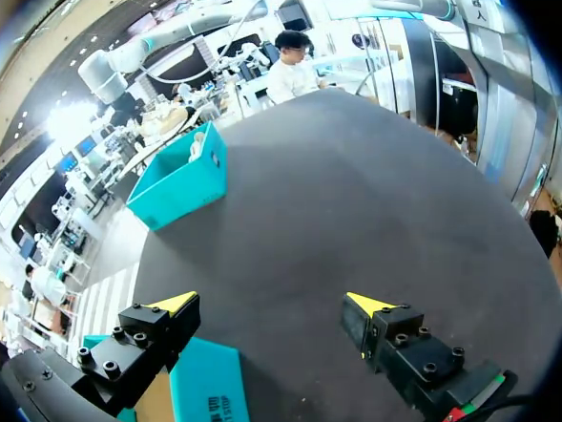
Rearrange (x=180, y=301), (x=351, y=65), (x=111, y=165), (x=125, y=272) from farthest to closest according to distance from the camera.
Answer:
1. (x=111, y=165)
2. (x=351, y=65)
3. (x=125, y=272)
4. (x=180, y=301)

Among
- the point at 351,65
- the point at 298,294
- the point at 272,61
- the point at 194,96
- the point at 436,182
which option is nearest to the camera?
the point at 298,294

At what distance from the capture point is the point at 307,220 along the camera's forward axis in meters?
0.400

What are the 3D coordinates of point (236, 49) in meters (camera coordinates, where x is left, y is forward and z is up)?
(0.903, 3.225, 3.493)

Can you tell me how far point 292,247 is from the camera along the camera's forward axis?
36.7 cm

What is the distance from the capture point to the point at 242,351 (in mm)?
258

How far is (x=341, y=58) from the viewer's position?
164.4cm

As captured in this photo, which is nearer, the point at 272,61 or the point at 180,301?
the point at 180,301

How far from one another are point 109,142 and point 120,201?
2342mm

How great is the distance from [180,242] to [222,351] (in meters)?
0.343

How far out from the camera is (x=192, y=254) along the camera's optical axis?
444 millimetres

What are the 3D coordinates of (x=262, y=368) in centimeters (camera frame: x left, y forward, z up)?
(2.4, 23.2, -23.1)

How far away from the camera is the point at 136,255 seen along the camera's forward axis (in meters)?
1.915

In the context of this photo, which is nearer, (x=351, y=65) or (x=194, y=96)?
(x=351, y=65)

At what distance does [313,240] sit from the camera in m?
0.363

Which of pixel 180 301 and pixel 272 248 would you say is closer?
pixel 180 301

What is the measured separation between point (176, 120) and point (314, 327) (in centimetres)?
63.2

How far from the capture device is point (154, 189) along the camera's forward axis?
1.579 ft

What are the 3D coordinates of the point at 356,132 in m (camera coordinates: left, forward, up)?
(-0.235, 0.564, 0.245)

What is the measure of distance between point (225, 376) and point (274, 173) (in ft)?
1.589

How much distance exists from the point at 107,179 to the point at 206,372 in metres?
6.153

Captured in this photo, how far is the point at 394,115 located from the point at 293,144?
0.386 metres

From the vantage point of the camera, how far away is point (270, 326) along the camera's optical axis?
0.278 metres
